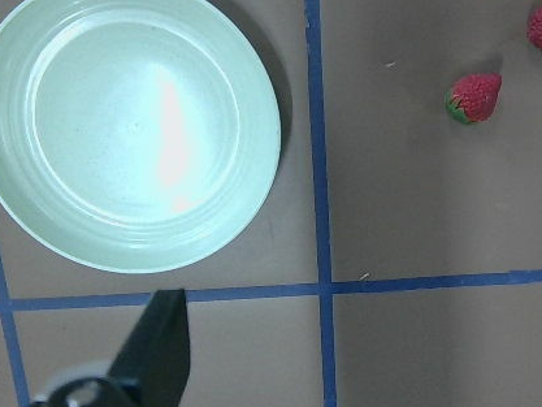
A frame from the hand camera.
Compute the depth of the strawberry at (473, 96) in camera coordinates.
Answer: 392 millimetres
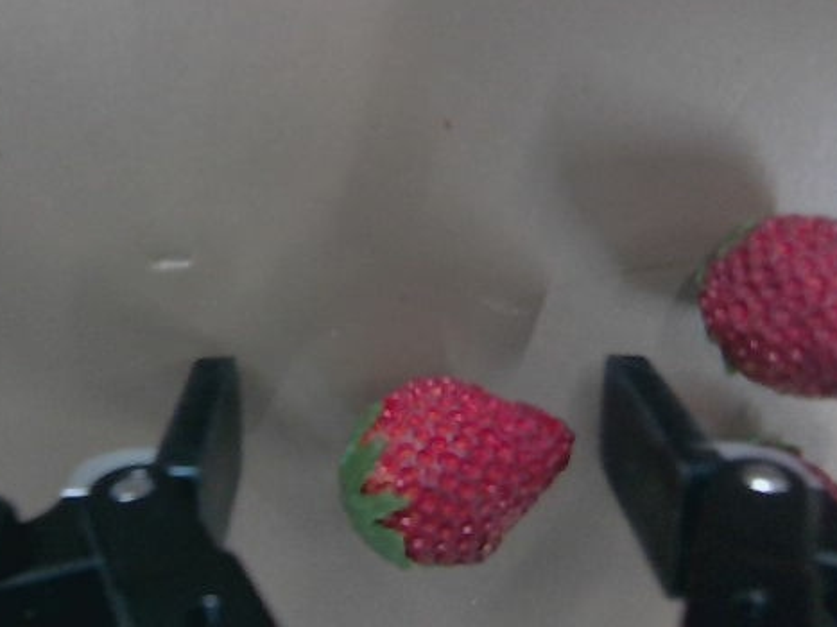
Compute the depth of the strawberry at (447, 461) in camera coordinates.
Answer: 136 millimetres
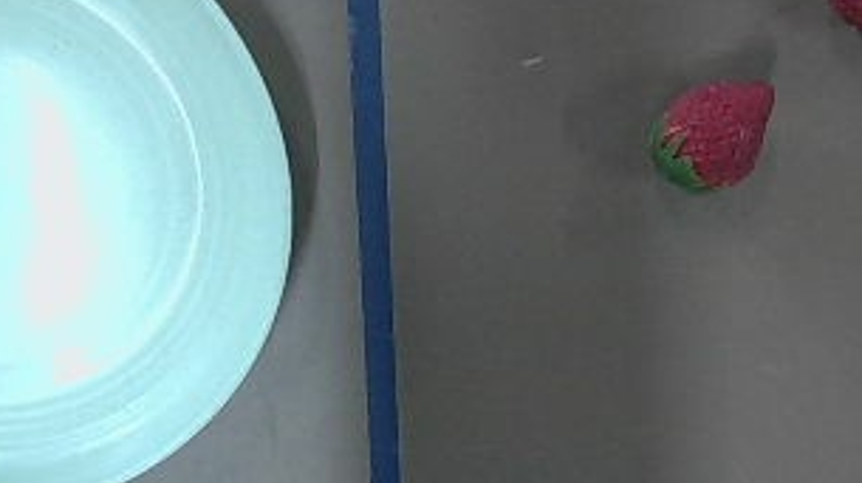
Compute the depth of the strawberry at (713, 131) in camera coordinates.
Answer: 392 millimetres
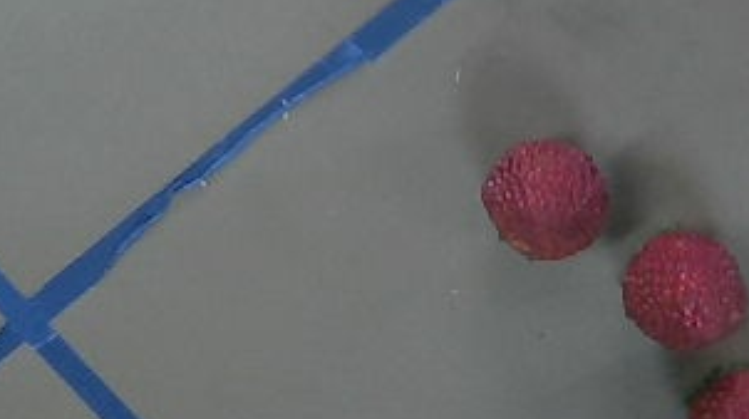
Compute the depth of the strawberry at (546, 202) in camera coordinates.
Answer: 291 millimetres
